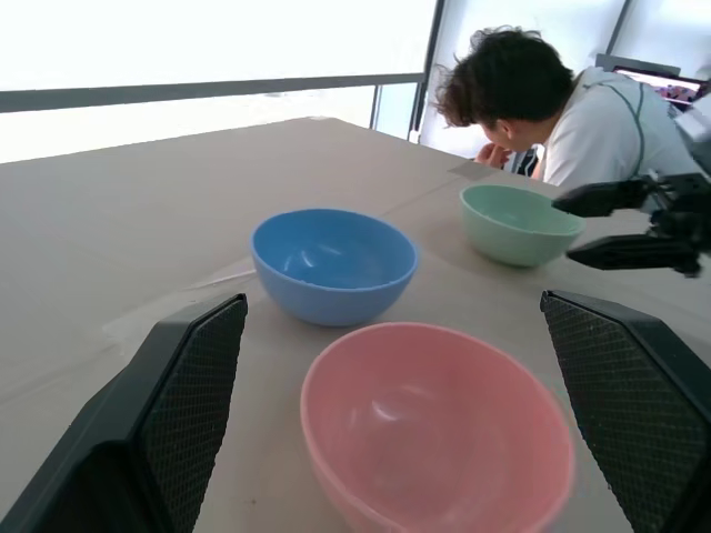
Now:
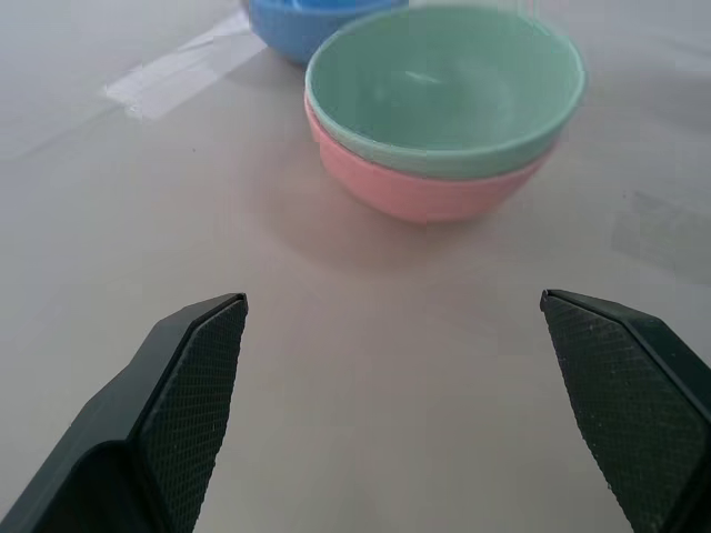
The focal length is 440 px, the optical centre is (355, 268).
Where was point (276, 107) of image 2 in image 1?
[267, 362]
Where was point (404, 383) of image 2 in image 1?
out of view
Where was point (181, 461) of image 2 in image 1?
on the gripper
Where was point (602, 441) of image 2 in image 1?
on the gripper
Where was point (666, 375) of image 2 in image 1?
on the gripper
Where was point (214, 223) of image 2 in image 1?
hidden
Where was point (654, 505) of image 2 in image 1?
on the gripper
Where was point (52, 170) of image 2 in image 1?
[16, 413]
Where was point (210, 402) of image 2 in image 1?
on the gripper
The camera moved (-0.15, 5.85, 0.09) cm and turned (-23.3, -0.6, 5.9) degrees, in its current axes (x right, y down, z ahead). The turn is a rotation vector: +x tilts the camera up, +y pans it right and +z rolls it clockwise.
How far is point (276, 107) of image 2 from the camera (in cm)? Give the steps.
Match in image 1: (267, 362)
Lens distortion: small
Corrected for the turn = (267, 362) rotated by (23.3, 0.6, -5.9) degrees = (273, 189)
Disparity in y = 189 − 107 = 82 px
Pixels from centre = 189 − 268 = -79 px
Depth = (focal length × move down − pixels from centre × move ahead) / disparity = (440 × 5.85 − (-79) × 0.09) / 82 = (2574 − (-7.11)) / 82 = 2581.11 / 82 = 31.5 cm
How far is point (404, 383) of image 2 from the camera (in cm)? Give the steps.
Match in image 1: out of view, so can't triangulate
Depth ≈ 18.7 cm
